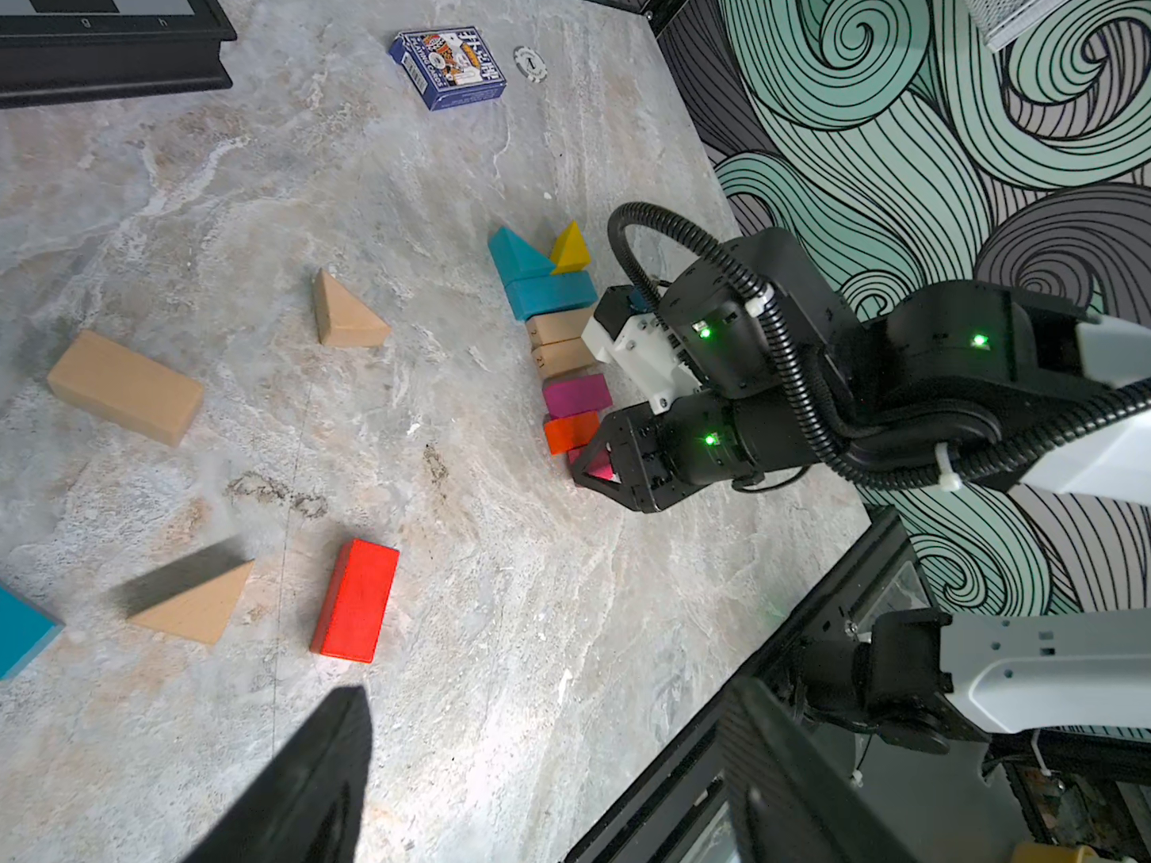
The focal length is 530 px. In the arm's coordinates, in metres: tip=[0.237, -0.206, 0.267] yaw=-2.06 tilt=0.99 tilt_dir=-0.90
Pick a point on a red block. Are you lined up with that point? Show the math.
Red block: at (349, 626)
Where the gripper would land, going straight down: (301, 664)
Error right in the image ≈ 0.017 m
Error up in the image ≈ 0.018 m
Image right, in the arm's axes = (cos(yaw), sin(yaw)) = (cos(-2.06), sin(-2.06)) = (-0.470, -0.883)
Image up, in the arm's axes = (-sin(yaw), cos(yaw)) = (0.883, -0.470)
Move = error right · image right + error up · image up = 0.017 · (-0.470, -0.883) + 0.018 · (0.883, -0.470) = (0.008, -0.023) m
Target = tip + move = (0.237, -0.206) + (0.008, -0.023) = (0.245, -0.229) m
Length of the move = √(0.008² + (-0.023)²) = 0.024 m
Lined up (within 0.02 m)? 0.024 ≥ 0.02, so no
